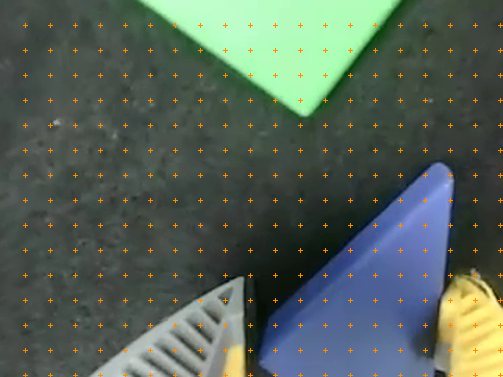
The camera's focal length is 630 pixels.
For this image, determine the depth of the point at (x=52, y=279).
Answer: About 113 mm
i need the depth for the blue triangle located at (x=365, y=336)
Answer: About 107 mm
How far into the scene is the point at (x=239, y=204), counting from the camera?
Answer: About 107 mm
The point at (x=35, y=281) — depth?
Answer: About 114 mm
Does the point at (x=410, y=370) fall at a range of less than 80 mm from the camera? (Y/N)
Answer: N
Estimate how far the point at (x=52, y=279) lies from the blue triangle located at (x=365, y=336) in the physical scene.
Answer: About 55 mm
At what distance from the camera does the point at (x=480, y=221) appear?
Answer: About 106 mm
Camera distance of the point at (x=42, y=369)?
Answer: About 121 mm
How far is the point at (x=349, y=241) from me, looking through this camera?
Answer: About 109 mm
